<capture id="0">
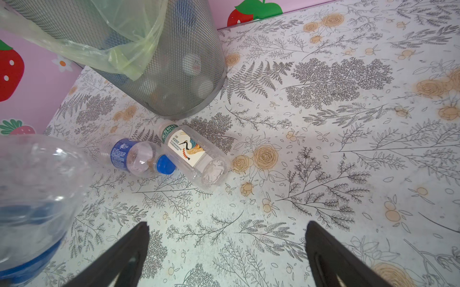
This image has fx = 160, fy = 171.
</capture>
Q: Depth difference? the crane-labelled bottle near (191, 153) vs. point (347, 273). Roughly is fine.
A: 0.16 m.
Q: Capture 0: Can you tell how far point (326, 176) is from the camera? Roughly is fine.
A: 0.22 m.
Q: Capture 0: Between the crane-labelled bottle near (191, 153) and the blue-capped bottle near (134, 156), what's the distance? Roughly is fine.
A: 0.12 m.
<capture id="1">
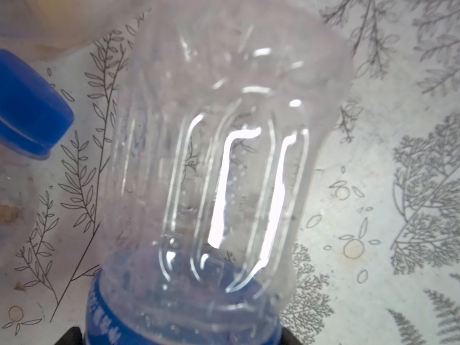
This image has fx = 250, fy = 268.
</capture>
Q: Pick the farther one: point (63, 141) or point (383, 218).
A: Point (383, 218).
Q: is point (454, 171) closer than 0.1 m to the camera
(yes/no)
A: No.
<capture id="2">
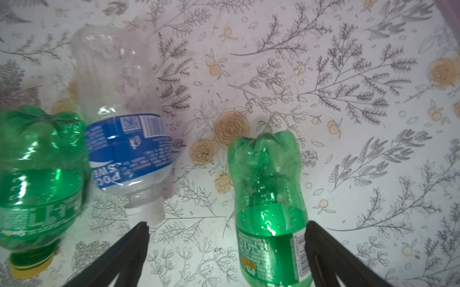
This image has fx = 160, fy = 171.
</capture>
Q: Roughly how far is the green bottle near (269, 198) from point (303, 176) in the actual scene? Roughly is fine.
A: 0.07 m.
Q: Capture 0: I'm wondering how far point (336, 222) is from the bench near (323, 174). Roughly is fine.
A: 0.06 m.
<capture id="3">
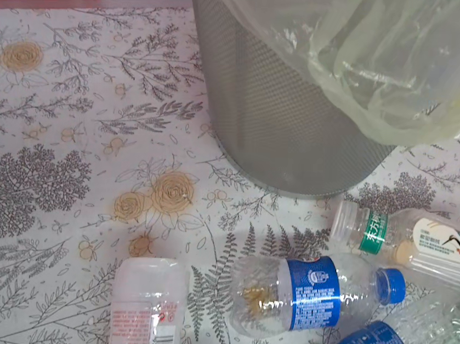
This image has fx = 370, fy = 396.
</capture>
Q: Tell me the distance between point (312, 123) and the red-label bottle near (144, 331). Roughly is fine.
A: 0.19 m.
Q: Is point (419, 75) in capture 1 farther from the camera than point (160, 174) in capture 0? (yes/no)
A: No.
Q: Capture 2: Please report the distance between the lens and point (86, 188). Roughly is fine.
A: 0.19 m.
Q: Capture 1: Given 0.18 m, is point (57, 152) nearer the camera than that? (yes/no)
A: Yes.
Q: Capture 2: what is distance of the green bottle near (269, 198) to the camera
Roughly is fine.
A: 0.12 m.
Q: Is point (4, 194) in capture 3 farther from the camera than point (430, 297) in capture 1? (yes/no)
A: Yes.
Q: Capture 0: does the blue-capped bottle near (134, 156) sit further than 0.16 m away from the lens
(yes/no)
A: Yes.
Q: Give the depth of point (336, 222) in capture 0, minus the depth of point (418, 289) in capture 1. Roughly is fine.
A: 0.06 m.
